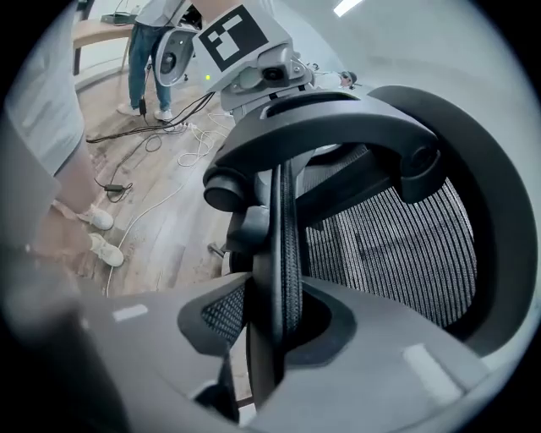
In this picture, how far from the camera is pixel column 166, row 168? 850 mm
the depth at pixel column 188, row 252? 789 mm
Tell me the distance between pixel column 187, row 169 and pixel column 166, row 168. 176 mm
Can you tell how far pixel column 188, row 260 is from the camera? 763 mm
